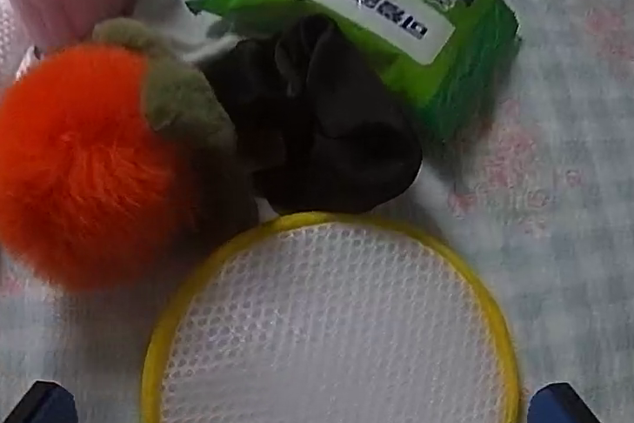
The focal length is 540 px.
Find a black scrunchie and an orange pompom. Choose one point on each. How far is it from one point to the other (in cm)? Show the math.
Black scrunchie: pixel (329, 139), depth ≈ 13.7 cm
Orange pompom: pixel (82, 190), depth ≈ 12.0 cm
Difference across the image ≈ 6.1 cm
Depth difference = 13.7 − 12.0 = 1.7 cm
Straight-line distance = √(difference across the image² + depth difference²) = √(6.1² + 1.7²) = 6.3 cm
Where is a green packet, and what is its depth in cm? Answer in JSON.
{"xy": [435, 33], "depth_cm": 15.5}
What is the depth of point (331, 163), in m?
0.138
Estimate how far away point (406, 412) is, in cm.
14.9
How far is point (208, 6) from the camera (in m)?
0.172
